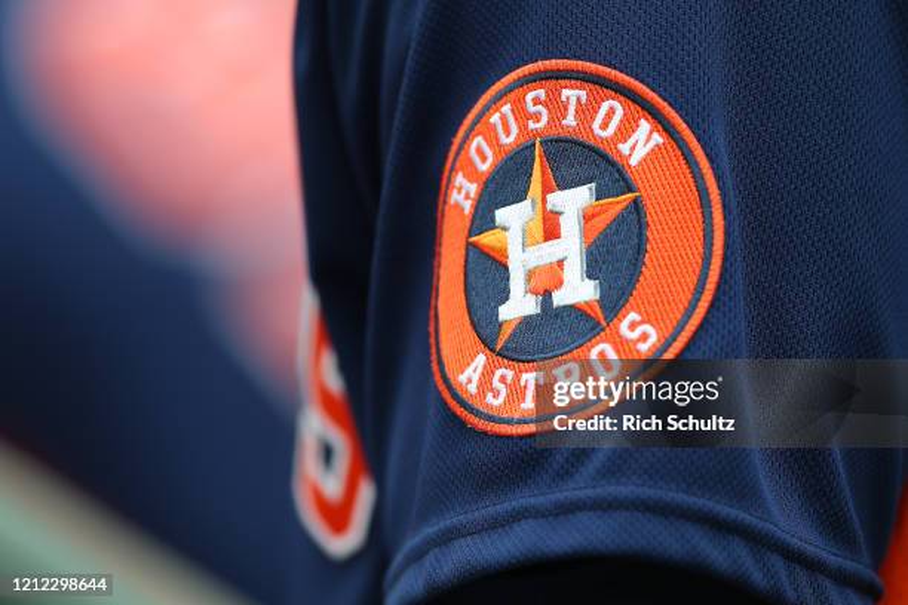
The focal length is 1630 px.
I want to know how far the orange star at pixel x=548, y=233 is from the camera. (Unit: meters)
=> 0.407 m
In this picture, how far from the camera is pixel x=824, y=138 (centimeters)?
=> 41.8 cm
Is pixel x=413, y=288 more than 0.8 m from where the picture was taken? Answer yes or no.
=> No
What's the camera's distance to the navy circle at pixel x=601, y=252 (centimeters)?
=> 39.9 cm
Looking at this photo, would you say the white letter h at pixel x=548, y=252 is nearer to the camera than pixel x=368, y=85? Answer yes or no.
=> Yes
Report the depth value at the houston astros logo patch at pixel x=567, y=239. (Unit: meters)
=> 0.404 m
